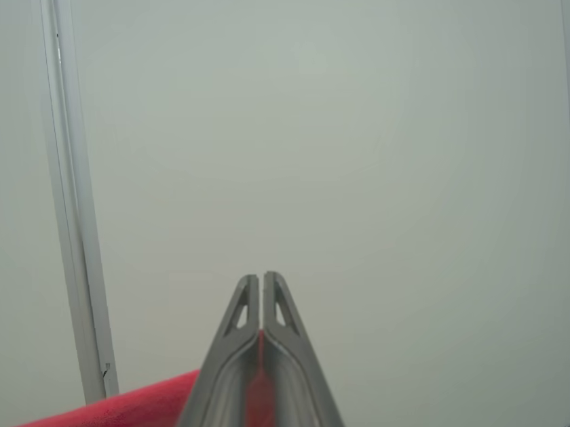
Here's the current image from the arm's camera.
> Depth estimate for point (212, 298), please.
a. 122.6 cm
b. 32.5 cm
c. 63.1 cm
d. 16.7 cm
c
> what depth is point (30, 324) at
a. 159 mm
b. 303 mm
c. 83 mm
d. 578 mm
d
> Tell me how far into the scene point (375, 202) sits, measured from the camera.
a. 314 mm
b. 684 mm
b
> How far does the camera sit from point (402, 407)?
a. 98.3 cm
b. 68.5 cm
b
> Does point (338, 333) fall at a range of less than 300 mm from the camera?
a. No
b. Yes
a
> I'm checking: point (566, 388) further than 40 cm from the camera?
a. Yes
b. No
a
